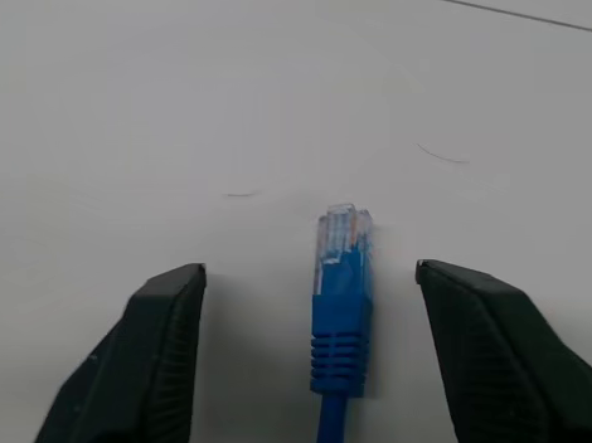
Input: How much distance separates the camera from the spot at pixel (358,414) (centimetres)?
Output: About 9.5 centimetres.
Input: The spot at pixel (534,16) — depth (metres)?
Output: About 0.160 metres.
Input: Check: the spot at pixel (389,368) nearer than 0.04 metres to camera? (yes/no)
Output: No.
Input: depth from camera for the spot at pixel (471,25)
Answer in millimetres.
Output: About 157 millimetres.
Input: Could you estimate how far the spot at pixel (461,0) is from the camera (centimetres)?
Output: About 16.2 centimetres.
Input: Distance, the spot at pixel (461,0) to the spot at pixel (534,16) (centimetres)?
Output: About 2.3 centimetres.
